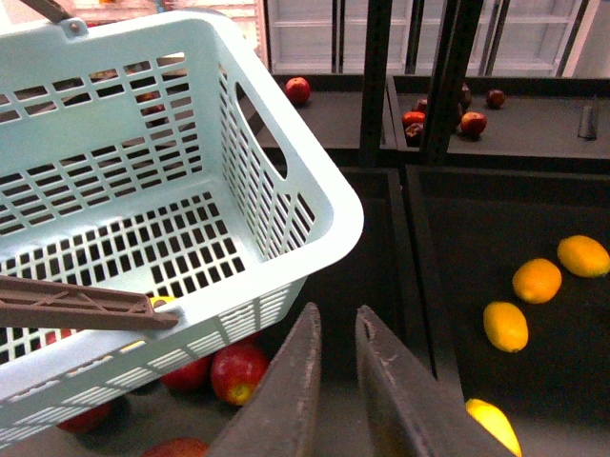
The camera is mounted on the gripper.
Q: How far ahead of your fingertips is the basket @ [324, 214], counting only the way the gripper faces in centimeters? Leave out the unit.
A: 13.7
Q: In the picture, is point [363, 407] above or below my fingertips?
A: below
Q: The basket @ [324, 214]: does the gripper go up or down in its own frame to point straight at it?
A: down
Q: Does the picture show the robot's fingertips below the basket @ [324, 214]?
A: yes
